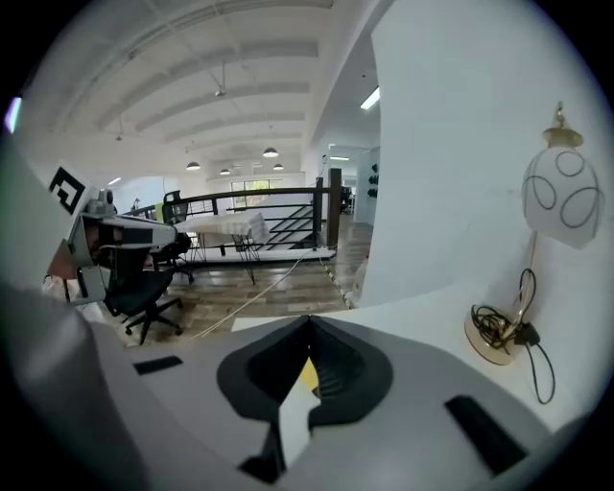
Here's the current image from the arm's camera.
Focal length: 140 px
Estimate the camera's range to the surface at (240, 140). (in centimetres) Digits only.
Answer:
416.7
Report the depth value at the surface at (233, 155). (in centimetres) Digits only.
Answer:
438.4
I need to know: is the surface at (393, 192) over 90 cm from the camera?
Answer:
No
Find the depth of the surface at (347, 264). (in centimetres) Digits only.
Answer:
209.4
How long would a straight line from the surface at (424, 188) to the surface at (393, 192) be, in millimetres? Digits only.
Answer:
190
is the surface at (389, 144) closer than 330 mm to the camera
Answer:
No
